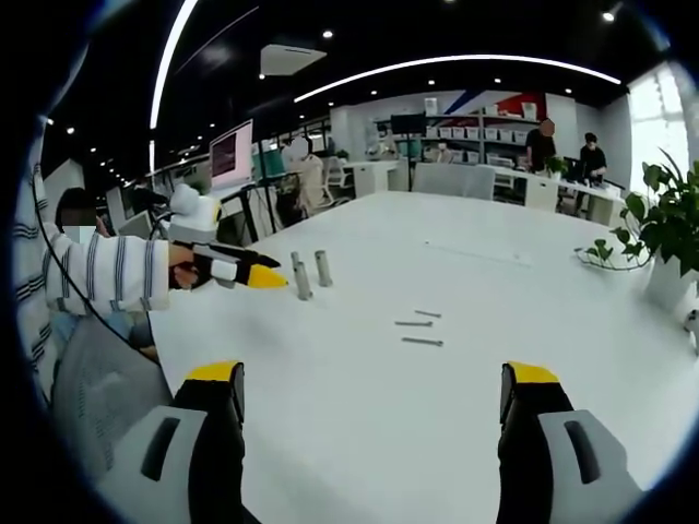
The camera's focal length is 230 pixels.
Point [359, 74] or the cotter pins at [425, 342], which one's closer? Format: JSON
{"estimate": "cotter pins at [425, 342]"}
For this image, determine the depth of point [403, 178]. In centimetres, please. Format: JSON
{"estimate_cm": 378.7}
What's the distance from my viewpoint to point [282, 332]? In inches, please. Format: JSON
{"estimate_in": 12.4}
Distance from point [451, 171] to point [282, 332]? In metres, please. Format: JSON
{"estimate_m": 1.057}
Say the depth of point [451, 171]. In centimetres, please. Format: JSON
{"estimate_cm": 101.5}
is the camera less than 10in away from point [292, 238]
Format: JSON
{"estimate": false}
